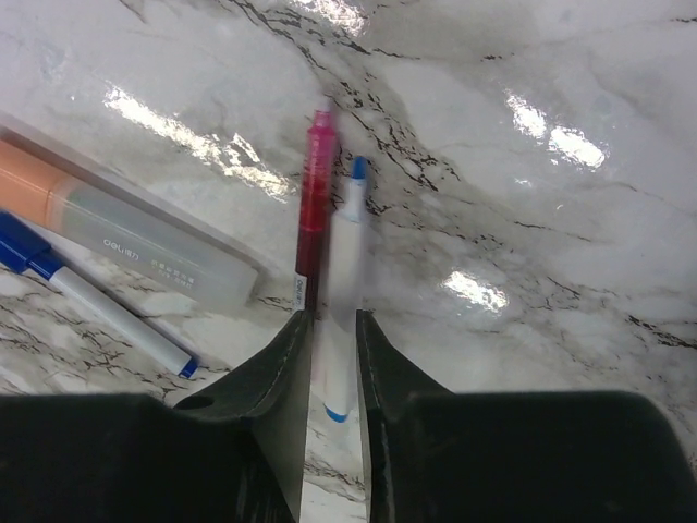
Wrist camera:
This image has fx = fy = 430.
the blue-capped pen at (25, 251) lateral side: left
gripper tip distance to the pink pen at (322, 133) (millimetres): 63
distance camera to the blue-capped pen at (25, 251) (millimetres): 173
